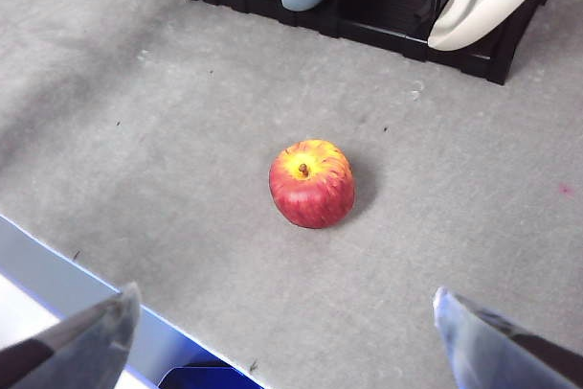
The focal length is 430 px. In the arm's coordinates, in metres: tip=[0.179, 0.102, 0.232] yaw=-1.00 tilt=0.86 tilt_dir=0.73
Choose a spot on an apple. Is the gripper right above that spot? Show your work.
Apple: at (312, 183)
Where the gripper would land: (343, 384)
Error right in the picture ≈ -0.012 m
Error up in the picture ≈ 0.139 m
Picture right, in the arm's axes = (cos(yaw), sin(yaw)) = (cos(-1.00), sin(-1.00)) = (0.540, -0.841)
Picture up, in the arm's axes = (-sin(yaw), cos(yaw)) = (0.841, 0.540)
Move = error right × picture right + error up × picture up = -0.012 × (0.540, -0.841) + 0.139 × (0.841, 0.540) = (0.110, 0.085) m
Goal = tip + move = (0.179, 0.102) + (0.110, 0.085) = (0.289, 0.187) m
Length of the move = √(0.110² + 0.085²) = 0.139 m
Lined up (within 0.02 m)? 0.139 ≥ 0.02, so no
